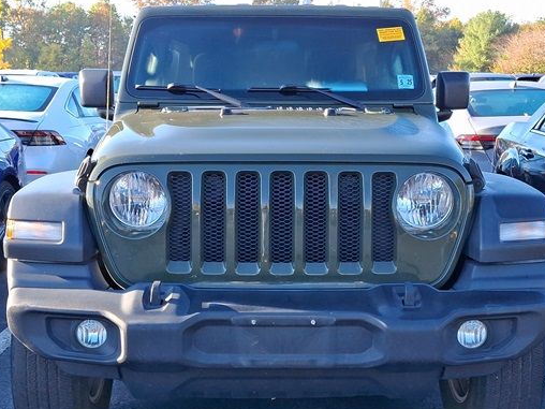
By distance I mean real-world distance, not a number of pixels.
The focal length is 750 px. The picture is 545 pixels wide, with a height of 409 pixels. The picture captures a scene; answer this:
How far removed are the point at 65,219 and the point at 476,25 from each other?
65081mm

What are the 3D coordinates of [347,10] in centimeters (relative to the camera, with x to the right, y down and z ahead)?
(42, -110, 427)

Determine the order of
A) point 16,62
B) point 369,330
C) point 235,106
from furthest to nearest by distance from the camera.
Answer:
point 16,62
point 235,106
point 369,330

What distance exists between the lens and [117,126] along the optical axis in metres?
3.60

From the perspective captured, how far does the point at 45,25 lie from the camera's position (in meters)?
64.5

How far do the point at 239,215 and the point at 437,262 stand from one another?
80cm

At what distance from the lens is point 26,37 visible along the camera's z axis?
209ft

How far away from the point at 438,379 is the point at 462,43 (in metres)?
66.3

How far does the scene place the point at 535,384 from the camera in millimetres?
3212

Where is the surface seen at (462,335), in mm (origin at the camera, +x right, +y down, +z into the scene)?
(716, 492, 2841)

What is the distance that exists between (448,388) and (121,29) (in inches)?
1288

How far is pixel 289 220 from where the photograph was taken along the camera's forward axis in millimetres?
2943

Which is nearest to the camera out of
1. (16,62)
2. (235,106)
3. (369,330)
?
(369,330)

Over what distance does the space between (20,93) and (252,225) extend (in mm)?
6586

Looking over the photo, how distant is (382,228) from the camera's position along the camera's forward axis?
9.79ft

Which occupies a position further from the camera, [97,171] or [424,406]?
[424,406]

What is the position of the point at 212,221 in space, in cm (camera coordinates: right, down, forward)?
(-23, 7, 294)

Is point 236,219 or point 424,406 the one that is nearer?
point 236,219

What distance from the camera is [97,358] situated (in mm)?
2822

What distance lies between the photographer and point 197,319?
2.71m

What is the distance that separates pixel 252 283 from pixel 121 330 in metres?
0.53

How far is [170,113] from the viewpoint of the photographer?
3.75 meters
